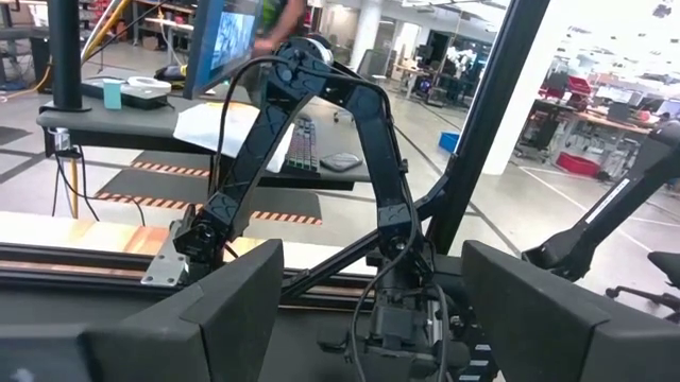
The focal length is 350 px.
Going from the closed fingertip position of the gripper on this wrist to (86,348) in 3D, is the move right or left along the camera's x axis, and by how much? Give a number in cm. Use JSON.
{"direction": "left", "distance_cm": 3.7}

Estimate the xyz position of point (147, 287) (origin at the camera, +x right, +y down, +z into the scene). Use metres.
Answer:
(-0.291, 0.138, 0.508)

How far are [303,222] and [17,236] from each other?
6.149 ft

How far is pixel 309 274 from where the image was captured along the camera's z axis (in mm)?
552

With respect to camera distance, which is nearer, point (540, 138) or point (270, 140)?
point (270, 140)

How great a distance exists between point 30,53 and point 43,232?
4206mm

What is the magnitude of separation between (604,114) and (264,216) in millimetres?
4668

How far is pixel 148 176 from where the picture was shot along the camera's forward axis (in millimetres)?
2470

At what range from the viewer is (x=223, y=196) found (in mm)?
469

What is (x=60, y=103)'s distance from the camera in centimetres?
70.9

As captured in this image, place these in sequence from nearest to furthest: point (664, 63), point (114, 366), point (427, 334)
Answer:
point (114, 366) → point (427, 334) → point (664, 63)

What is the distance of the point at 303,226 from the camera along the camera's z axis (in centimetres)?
236.4

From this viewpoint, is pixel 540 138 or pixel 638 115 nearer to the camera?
pixel 638 115

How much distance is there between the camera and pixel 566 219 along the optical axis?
3.481 meters

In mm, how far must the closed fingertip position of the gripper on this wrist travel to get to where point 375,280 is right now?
343

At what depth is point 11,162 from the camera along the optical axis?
2.251 metres

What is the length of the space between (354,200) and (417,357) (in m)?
2.539

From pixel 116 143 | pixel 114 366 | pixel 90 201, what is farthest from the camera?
pixel 90 201

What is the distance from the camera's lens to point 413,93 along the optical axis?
520.3cm

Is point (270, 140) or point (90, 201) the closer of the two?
point (270, 140)

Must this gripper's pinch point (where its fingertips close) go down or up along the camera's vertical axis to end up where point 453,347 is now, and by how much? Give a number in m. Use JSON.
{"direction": "down", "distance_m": 0.165}

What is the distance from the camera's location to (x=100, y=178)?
2319 mm

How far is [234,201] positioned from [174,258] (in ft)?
0.622

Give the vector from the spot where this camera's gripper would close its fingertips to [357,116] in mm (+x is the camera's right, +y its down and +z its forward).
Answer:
(6, -107, 279)

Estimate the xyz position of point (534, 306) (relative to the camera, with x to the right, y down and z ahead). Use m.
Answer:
(0.040, 0.023, 0.071)

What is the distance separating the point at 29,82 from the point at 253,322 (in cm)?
479.6

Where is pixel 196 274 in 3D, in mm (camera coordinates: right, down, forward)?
(-226, 123, 527)
